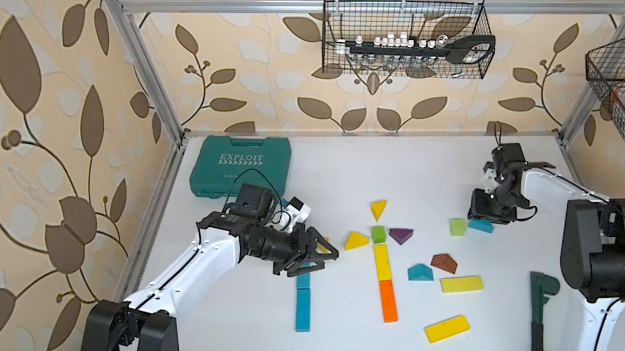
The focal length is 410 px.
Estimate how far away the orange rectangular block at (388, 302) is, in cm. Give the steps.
True size ≈ 9.4 cm
Edges: (385, 280), (392, 324)
Apparent size = √((392 - 385)² + (324 - 280)²) = 45 px
Distance from the camera = focal length · true size / apparent size = 410 · 9.4 / 45 = 85.6 cm
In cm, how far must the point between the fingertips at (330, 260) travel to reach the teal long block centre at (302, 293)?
15.4
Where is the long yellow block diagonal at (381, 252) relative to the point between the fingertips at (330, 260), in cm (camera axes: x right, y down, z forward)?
11.6, 1.6, 17.6
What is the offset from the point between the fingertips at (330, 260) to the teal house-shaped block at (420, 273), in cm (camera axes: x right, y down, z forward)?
19.9, 5.2, 11.4
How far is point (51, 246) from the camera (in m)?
0.748
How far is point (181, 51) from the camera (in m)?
1.053
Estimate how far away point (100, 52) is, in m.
0.919
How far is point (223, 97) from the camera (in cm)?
116.4
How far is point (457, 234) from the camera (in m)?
1.013
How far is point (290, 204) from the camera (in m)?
0.808
